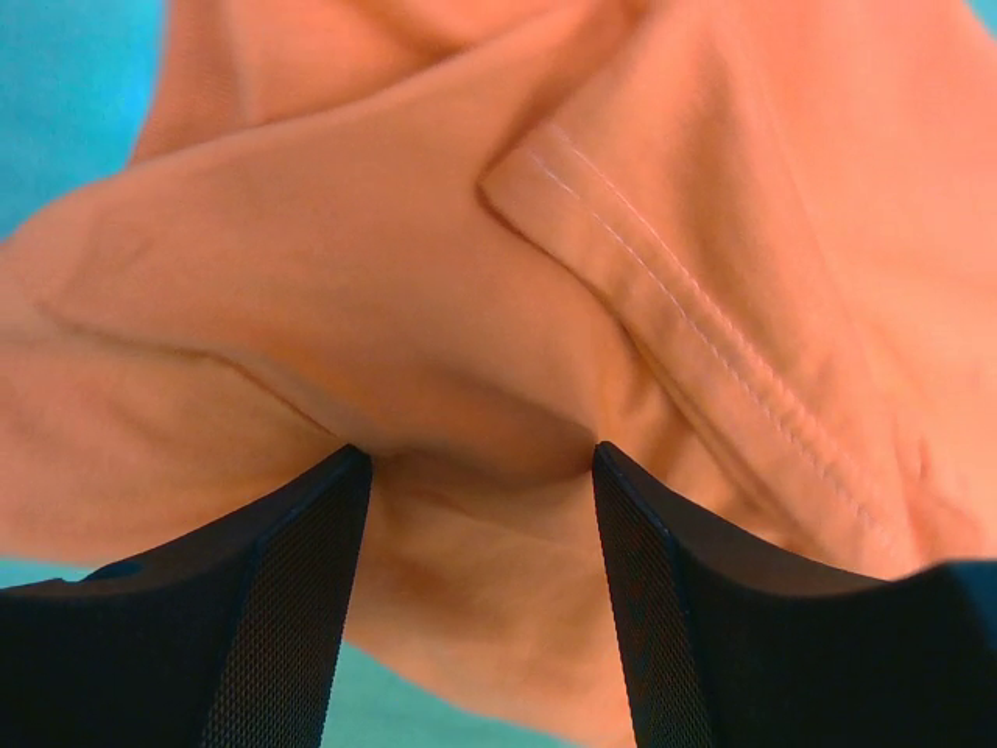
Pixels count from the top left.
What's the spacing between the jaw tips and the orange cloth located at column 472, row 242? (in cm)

I estimate 5.0 cm.

